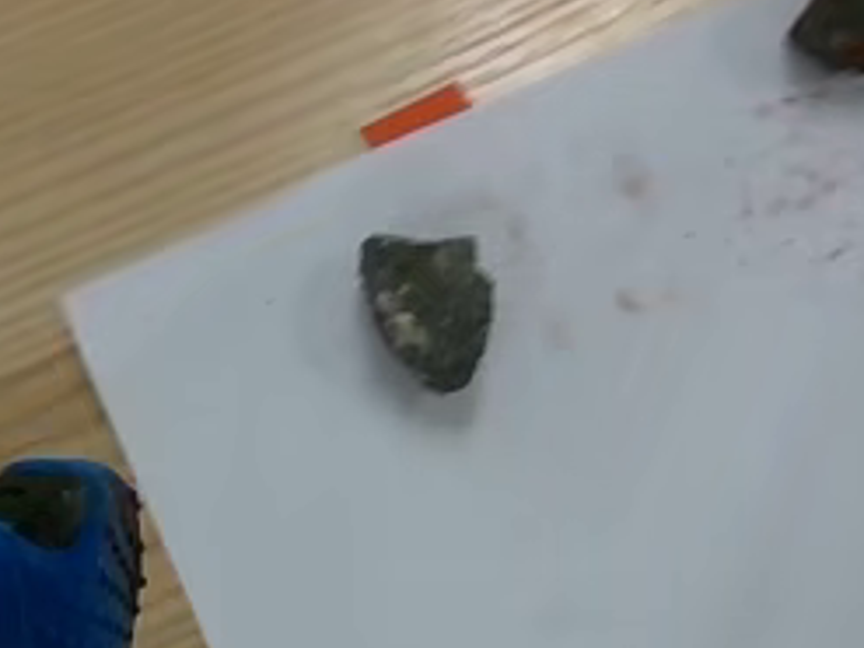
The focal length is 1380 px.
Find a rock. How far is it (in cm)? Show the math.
Location: (432, 299)
Endpoints: (426, 243), (426, 383)
Apparent size = 383 - 243 = 140 px
True size: about 2.3 cm
Distance from the camera = focal length * true size / apparent size = 1380 * 2.3 / 140 = 22.7 cm
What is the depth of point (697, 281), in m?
0.241
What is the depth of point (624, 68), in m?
0.249
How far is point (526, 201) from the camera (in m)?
0.245
